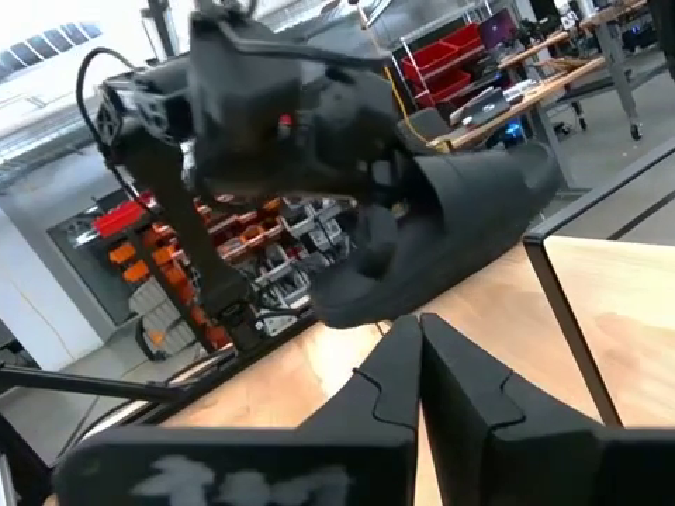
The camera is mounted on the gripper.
**Can you tell how far the point at 525,322 is from the camera in mm?**
357 millimeters

**How far back from the lens is the point at 274,208 in mm?**
2480 millimeters

**Work out how far the point at 416,170 is from the camera's viewpoint. Give it in mm.**
362 millimeters

**Give me the depth of the point at 452,246. Give it in mm.**
352 millimeters

**does the camera sit more than 100 millimeters from the point at 395,412
(Y/N)**
N

